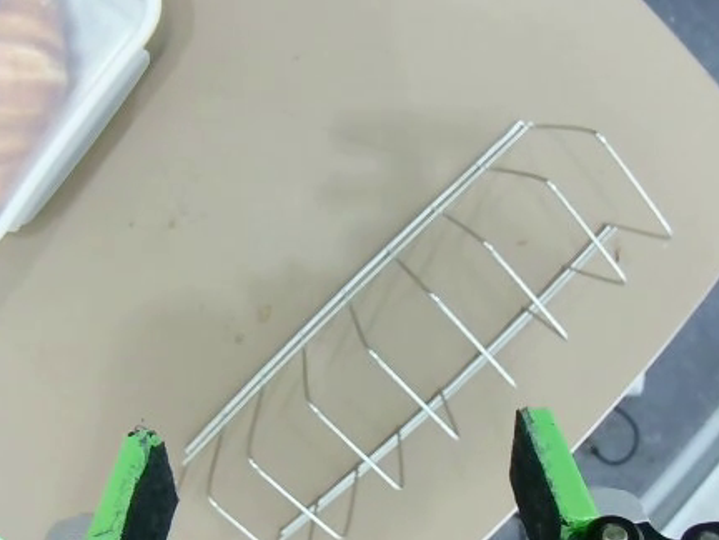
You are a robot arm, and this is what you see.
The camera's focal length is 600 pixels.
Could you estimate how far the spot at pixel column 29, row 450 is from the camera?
37.6 cm
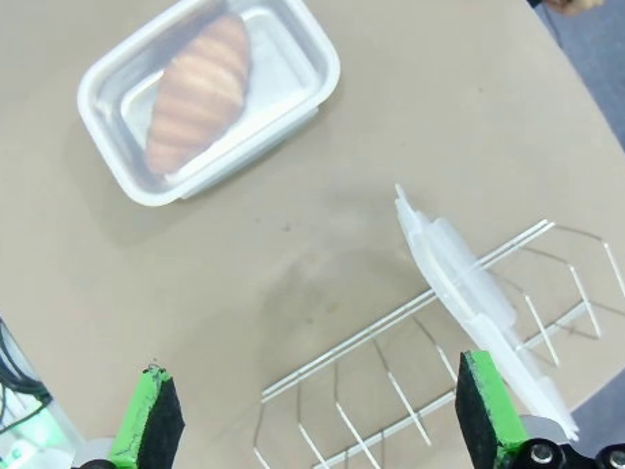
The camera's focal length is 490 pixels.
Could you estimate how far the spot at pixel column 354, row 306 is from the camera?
42.2 cm
